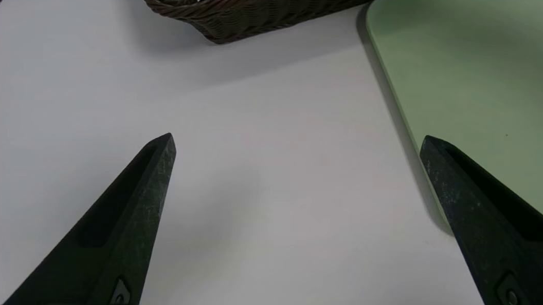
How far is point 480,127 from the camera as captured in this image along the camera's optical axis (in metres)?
0.31

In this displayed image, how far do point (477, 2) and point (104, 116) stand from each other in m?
0.43

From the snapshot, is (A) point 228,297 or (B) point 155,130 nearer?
(A) point 228,297

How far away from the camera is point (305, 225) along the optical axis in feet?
0.99

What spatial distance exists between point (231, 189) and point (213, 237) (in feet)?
0.16

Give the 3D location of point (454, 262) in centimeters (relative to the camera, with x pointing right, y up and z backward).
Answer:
(15.6, -9.3, -27.8)

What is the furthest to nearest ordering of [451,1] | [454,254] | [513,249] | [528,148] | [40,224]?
[451,1], [40,224], [528,148], [454,254], [513,249]

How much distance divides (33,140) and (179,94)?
0.551ft

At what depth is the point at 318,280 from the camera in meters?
0.28

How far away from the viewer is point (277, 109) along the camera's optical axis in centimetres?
34.3

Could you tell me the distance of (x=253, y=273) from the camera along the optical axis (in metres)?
0.29

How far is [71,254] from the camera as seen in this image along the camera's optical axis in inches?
2.79

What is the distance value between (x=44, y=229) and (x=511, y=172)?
1.472 ft

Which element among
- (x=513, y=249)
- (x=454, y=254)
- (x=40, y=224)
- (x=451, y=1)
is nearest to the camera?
(x=513, y=249)

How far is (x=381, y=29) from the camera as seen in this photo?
0.36 metres

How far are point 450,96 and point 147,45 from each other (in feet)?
1.10

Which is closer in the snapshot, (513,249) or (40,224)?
(513,249)

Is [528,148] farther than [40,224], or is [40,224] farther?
[40,224]

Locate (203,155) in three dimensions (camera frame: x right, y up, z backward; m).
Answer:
(-0.068, -0.003, -0.335)

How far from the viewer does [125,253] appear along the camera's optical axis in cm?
7.9

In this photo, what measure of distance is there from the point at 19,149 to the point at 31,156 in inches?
0.76

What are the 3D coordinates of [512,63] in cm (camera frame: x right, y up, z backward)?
(24.4, 9.0, -33.2)

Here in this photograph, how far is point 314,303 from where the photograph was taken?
11.00 inches
